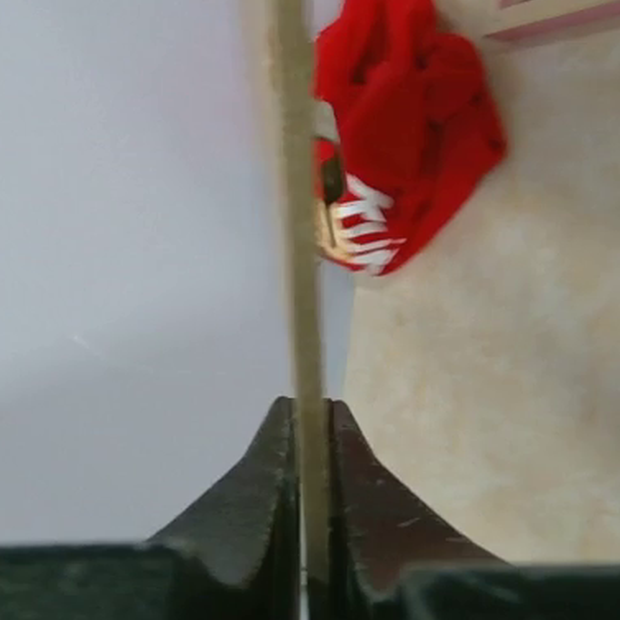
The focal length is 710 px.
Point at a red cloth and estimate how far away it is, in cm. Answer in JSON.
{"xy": [402, 73], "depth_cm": 49.3}
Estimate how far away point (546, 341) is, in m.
0.46
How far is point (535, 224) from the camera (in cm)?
47.3
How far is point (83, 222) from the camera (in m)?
0.61
